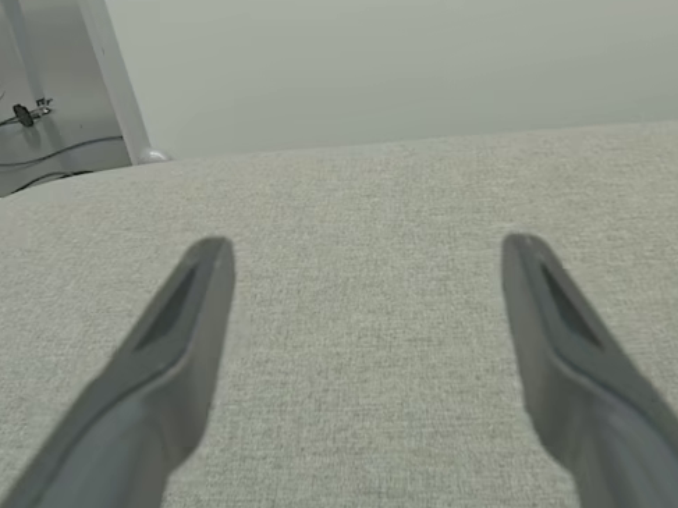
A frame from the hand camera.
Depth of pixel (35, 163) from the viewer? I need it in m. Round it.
1.39
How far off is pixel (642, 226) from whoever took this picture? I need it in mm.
320
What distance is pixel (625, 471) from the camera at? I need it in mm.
70
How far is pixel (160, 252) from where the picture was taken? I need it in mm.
367
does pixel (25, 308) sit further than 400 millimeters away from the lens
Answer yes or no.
No.
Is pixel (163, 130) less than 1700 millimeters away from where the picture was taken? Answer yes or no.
Yes.
